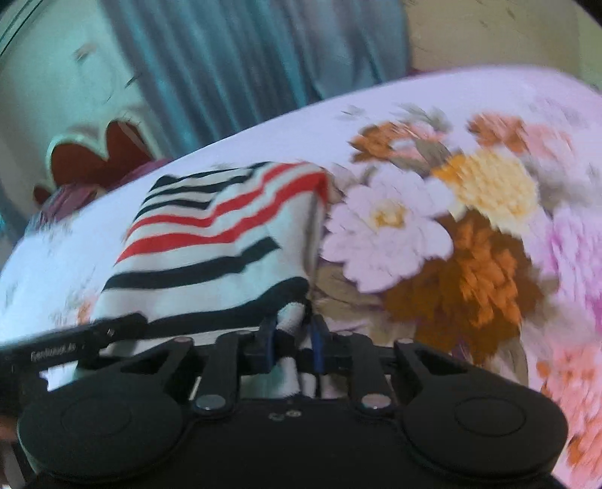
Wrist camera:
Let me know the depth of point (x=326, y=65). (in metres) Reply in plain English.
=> Measured from the camera, point (x=326, y=65) is 1.169 m away.
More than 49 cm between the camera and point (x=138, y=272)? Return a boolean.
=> false
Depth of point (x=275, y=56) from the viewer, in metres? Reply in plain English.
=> Seen from the camera, point (x=275, y=56) lies at a depth of 1.198 m.
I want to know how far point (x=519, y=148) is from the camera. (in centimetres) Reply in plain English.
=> The distance from the camera to point (x=519, y=148) is 23.3 cm.
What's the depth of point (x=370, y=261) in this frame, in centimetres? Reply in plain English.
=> Relative to the camera, point (x=370, y=261) sits at a depth of 21.3 cm.
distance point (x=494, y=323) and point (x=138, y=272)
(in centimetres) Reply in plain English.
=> Between point (x=494, y=323) and point (x=138, y=272), the distance is 28.6 cm.
